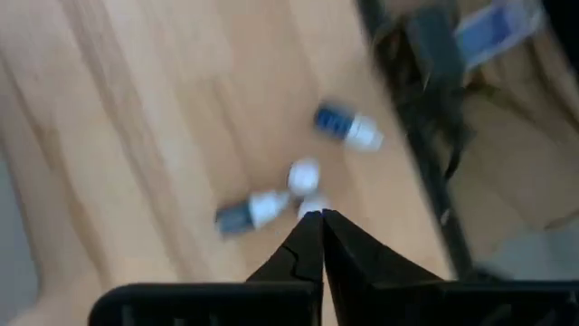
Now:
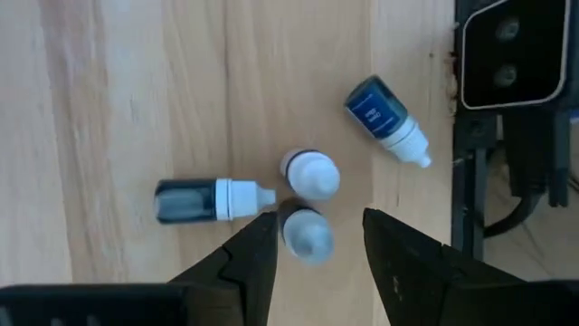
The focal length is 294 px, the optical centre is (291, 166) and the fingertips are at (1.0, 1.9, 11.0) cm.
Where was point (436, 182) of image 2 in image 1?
[393, 156]
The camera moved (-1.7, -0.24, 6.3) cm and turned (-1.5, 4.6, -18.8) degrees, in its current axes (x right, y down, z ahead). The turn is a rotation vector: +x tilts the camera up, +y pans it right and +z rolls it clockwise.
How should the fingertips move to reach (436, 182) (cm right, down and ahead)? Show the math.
In image 1: (393, 156)
Lens distortion: small
With the camera's turn undone = (393, 156) rotated by (1.5, -4.6, 18.8) degrees = (367, 178)
Parallax in x = 367 - 436 = -69 px
Pixels from centre = 367 - 291 = 76 px
Depth = (focal length · move right - pixels from centre · move ahead) / parallax = (294 · (-1.7) - 76 · 6.3) / (-69) = (-499.8 - 478.8) / (-69) = -978.6 / (-69) = 14.2 cm
Right of the camera = (x - centre x) · depth / focal length = (436 - 291) · 14.2 / 294 = 7.0 cm
Down from the camera = (y - centre y) · depth / focal length = (182 - 166) · 14.2 / 294 = 0.8 cm
From the fingertips = (right, down, depth) - fingertips = (7.0, 0.8, 14.2) - (1.0, 1.9, 11.0) = (6.0, -1.1, 3.2) cm
If I closed now, would that point be between the fingertips? no
